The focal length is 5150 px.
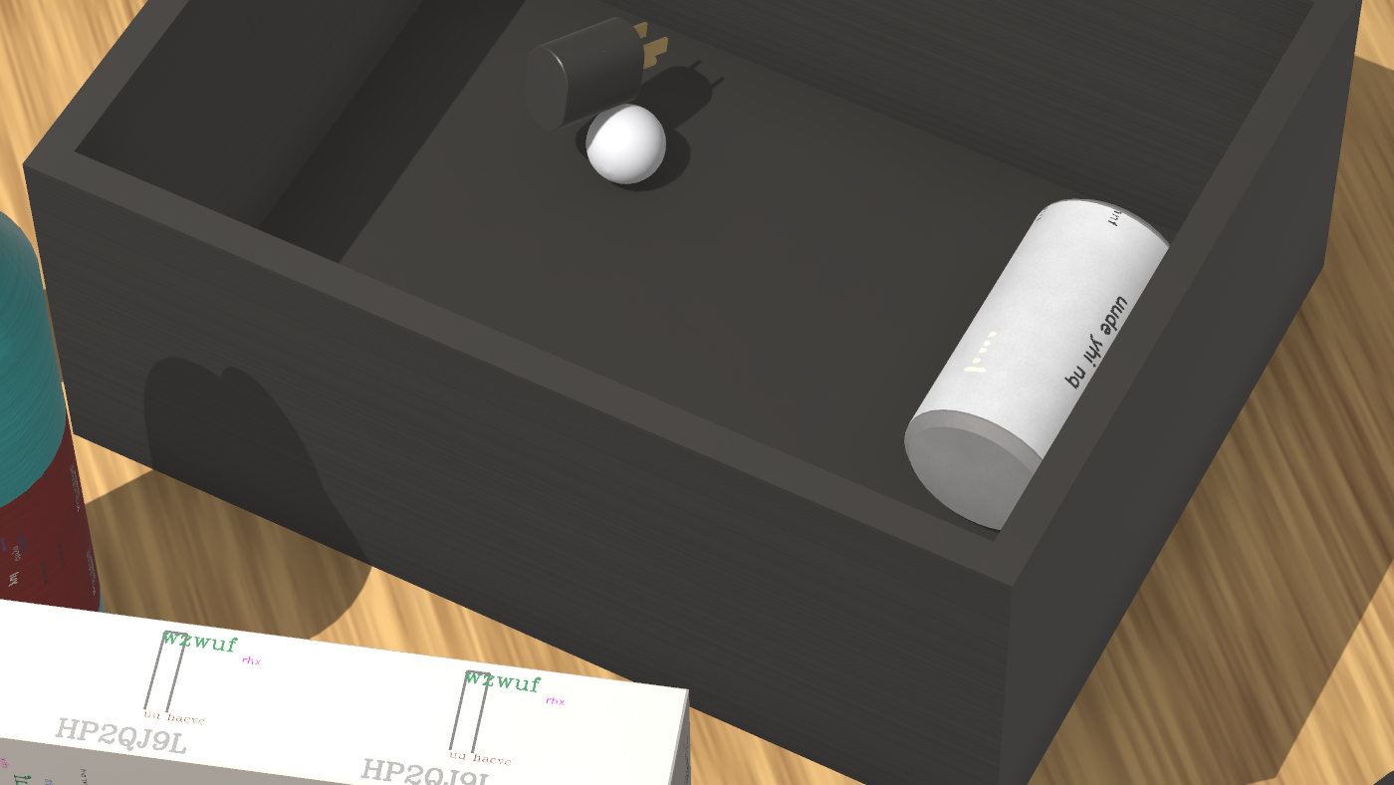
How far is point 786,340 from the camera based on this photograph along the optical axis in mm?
2030

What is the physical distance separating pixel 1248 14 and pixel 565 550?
1.076ft

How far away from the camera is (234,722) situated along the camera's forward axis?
168.5 cm

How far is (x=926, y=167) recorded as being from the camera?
2080 mm

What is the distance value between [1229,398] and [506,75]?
0.339 m

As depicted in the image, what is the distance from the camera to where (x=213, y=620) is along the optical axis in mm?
1960

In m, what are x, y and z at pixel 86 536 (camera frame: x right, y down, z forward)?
(-0.223, 0.053, 1.879)

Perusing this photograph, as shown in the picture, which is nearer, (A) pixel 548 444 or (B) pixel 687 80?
(A) pixel 548 444

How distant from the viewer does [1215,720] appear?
1928 millimetres

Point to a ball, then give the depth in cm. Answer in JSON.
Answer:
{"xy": [625, 143], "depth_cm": 205.3}

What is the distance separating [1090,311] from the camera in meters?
1.958

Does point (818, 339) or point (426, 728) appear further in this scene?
point (818, 339)

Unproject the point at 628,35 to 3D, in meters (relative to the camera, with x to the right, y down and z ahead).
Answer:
(-0.027, -0.142, 2.046)

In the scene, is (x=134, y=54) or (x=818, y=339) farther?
(x=818, y=339)

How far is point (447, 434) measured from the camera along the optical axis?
187.0 centimetres

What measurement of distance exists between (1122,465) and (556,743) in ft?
0.906

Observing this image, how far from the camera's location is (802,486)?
178.6 centimetres

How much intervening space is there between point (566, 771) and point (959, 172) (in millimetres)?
481
